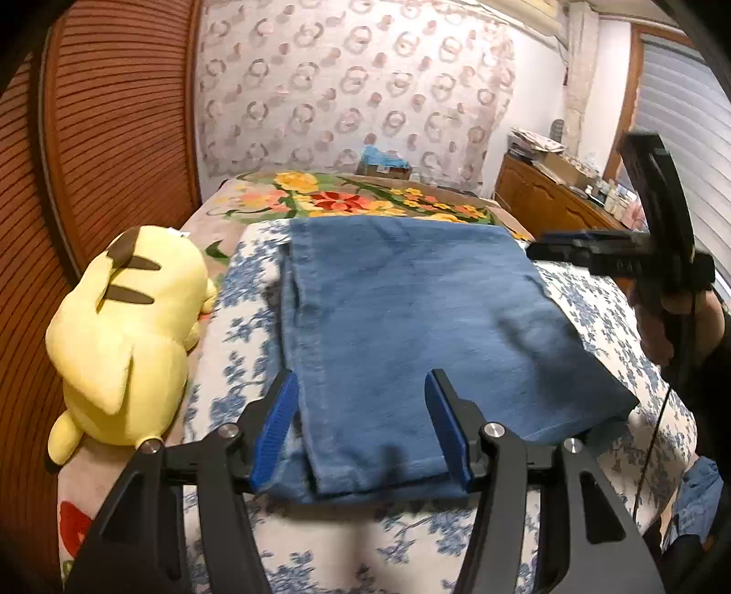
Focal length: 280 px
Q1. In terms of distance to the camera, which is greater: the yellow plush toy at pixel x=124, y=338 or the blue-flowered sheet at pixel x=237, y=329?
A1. the yellow plush toy

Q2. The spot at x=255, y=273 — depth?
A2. 27.2 centimetres

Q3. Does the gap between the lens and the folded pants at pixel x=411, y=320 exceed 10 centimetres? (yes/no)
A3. yes

